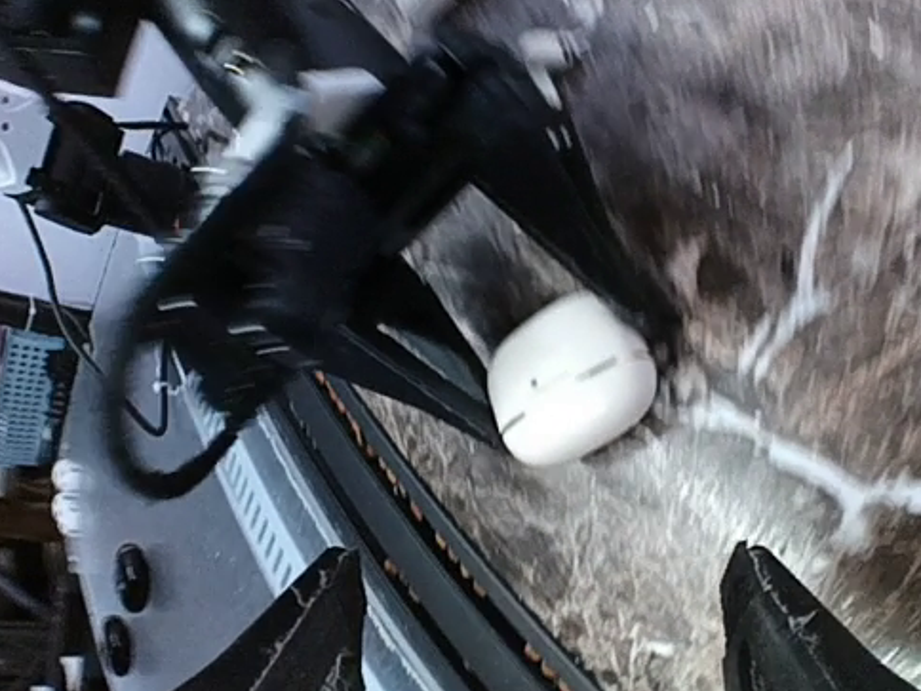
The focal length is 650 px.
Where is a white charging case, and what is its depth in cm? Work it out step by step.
Location: (573, 374)
Edges: (529, 319), (606, 444)
Apparent size = √((606 - 529)² + (444 - 319)²) = 147 px
True size ≈ 4.4 cm
Distance from the camera = focal length · true size / apparent size = 650 · 4.4 / 147 = 19.5 cm
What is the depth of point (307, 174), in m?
0.117
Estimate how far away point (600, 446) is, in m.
0.185
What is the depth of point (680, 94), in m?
0.213
